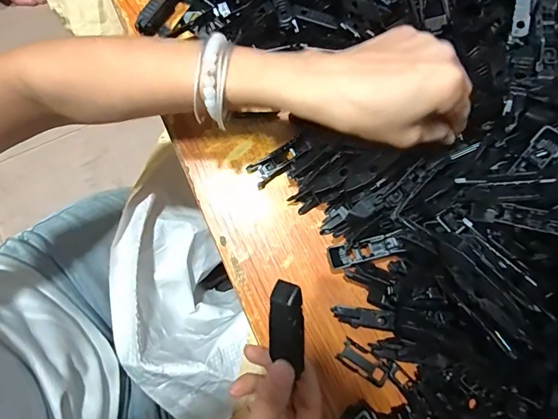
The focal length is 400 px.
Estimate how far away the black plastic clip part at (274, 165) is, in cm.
35.5
